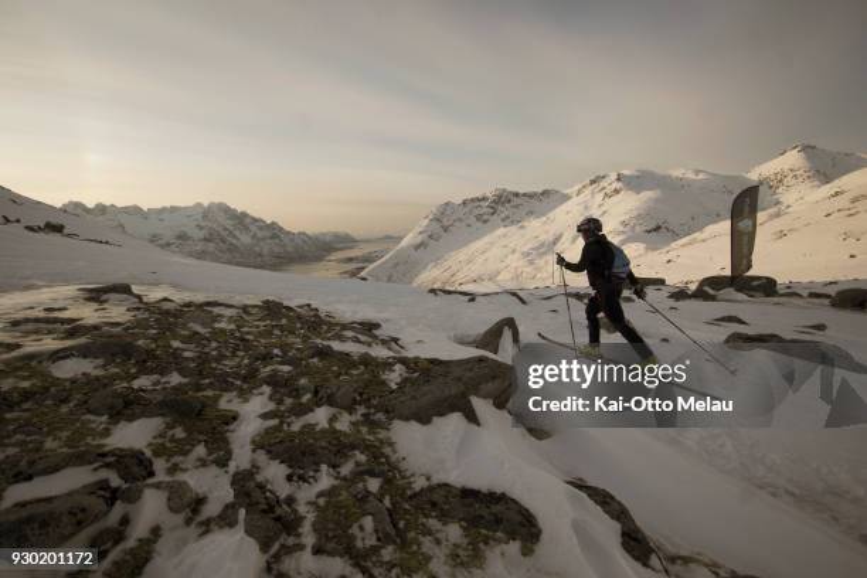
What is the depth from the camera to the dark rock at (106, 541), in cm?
251.0
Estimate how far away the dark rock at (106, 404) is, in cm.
380.9
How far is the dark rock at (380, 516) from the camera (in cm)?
305.5
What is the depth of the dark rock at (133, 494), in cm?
285.6
